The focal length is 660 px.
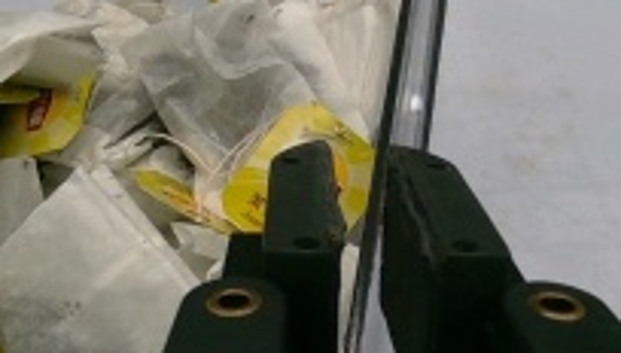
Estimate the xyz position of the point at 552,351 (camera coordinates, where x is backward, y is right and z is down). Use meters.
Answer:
(-0.064, 0.024, 0.017)

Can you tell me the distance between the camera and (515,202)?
0.23 meters

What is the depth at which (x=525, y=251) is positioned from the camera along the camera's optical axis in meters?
0.21

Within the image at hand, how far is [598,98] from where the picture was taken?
0.890 ft

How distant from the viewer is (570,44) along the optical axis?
30.1 cm

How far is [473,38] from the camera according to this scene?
0.31 m

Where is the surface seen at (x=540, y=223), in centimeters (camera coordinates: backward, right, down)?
(-22.4, 7.8, 1.6)

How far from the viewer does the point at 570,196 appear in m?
0.23

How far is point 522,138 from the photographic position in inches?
10.06

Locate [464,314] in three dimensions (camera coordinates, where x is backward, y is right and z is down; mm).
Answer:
(-77, 18, 16)

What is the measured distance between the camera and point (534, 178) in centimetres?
24.0

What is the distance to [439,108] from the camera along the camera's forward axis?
0.27 meters

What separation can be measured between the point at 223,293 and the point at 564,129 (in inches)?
8.56
